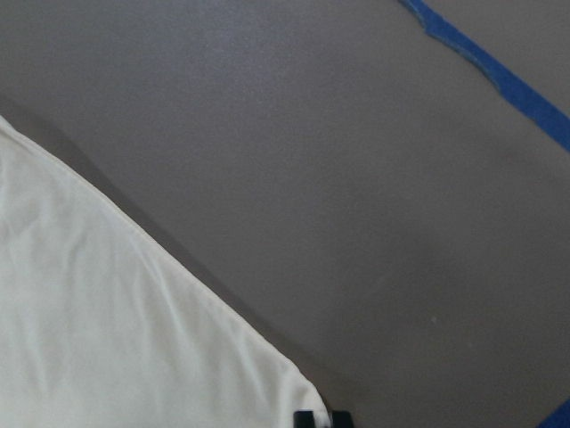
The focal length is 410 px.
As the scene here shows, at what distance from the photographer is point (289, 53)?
0.191 meters

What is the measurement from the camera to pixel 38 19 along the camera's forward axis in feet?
0.740

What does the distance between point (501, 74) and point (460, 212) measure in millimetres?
60

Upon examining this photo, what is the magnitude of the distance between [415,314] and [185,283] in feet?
0.329

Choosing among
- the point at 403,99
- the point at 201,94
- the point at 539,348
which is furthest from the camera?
the point at 201,94

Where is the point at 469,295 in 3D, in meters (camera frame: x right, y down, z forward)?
(0.072, 0.033, 0.162)

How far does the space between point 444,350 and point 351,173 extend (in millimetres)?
80

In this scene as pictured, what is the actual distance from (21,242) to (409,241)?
188mm

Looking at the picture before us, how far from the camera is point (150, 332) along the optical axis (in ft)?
0.613

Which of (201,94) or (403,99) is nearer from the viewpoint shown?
(403,99)

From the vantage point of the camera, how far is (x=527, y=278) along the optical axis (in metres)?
0.158

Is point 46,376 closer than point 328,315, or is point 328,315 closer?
point 328,315

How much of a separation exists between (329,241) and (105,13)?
16.8cm

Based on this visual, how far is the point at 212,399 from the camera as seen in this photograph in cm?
17.7

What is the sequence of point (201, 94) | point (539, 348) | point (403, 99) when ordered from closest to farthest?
point (539, 348) < point (403, 99) < point (201, 94)

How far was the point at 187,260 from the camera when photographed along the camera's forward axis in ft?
0.621

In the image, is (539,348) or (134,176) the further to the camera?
(134,176)

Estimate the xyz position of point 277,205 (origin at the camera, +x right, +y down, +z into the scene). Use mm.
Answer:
(-4, -3, 183)

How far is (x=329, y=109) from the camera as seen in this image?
0.602 ft

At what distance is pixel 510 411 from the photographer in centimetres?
15.4

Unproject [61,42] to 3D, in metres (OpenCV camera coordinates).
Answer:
(-0.120, -0.091, 0.220)

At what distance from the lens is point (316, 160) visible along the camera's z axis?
18.2 cm

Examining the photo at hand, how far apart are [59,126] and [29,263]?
71mm
